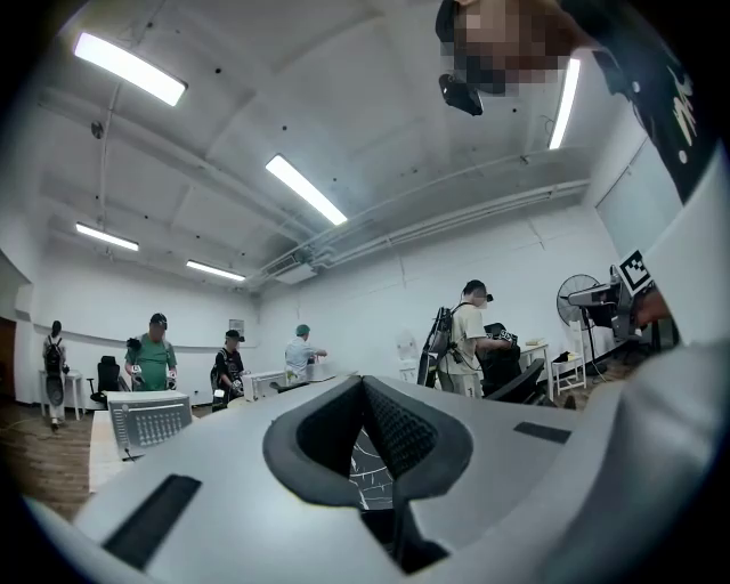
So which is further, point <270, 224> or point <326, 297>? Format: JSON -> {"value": "point <326, 297>"}
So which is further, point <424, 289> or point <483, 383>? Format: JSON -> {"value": "point <424, 289>"}
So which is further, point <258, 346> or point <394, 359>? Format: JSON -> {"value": "point <258, 346>"}
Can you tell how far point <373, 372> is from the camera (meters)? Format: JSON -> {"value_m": 2.90}
